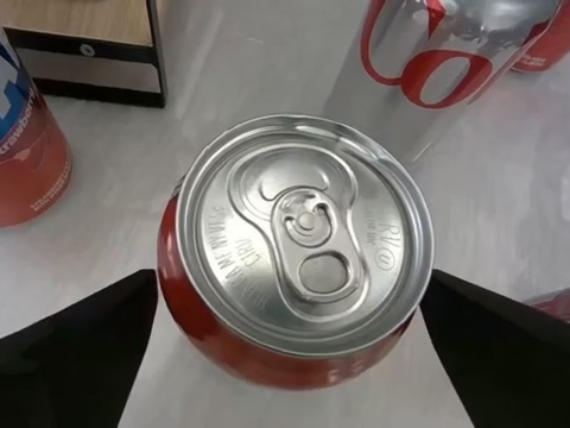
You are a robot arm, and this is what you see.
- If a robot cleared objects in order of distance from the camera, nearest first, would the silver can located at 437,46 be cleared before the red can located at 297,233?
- no
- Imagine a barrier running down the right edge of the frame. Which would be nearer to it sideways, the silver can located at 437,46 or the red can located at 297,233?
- the silver can
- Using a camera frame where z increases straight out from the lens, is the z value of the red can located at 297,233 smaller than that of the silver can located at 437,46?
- yes
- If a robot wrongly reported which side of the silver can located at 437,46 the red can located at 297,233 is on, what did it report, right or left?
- right
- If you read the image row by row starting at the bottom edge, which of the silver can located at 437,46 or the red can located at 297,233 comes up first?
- the red can
